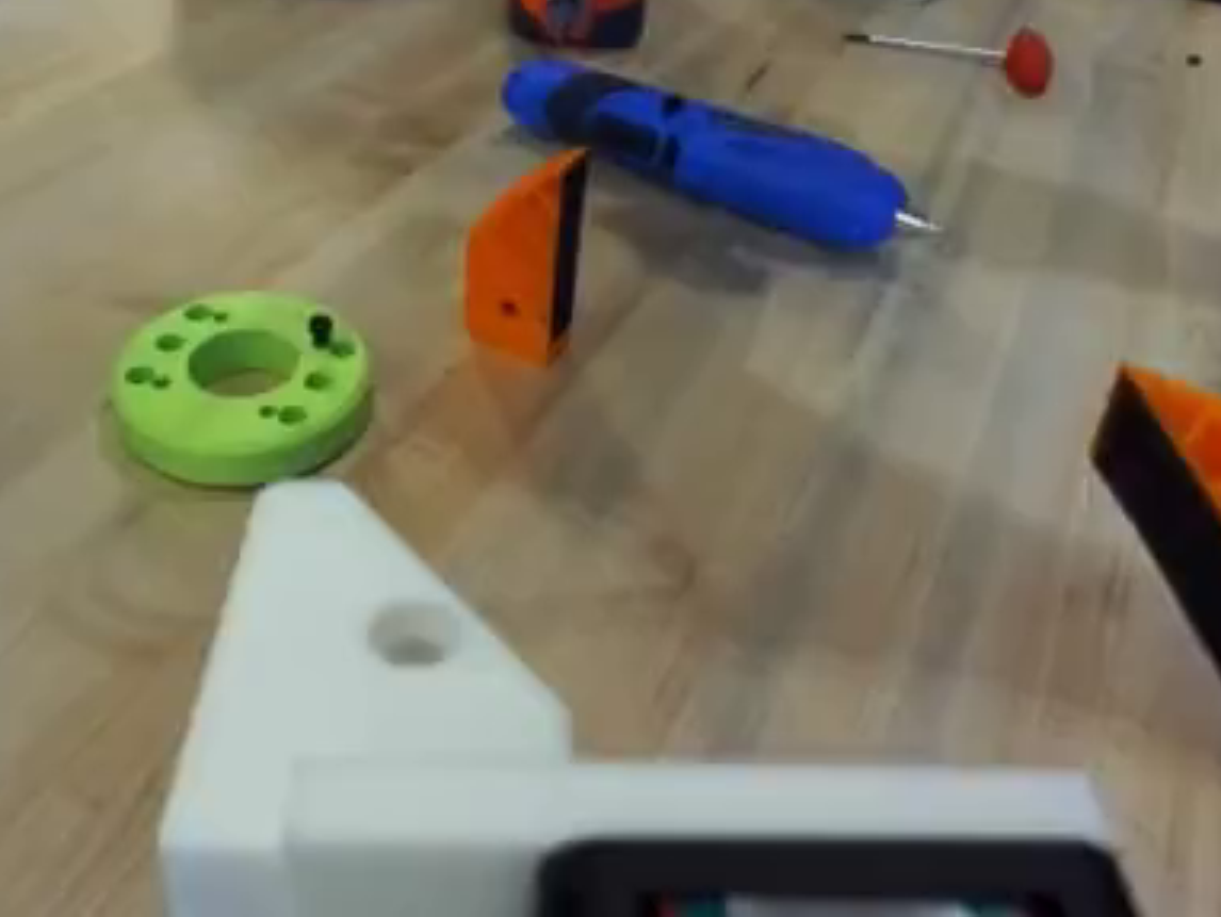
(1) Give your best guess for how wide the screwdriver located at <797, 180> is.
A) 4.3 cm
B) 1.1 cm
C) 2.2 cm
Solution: A) 4.3 cm
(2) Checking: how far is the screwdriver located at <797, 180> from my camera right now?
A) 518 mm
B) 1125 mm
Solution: A) 518 mm
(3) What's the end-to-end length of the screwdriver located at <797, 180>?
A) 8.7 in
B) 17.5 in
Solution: A) 8.7 in
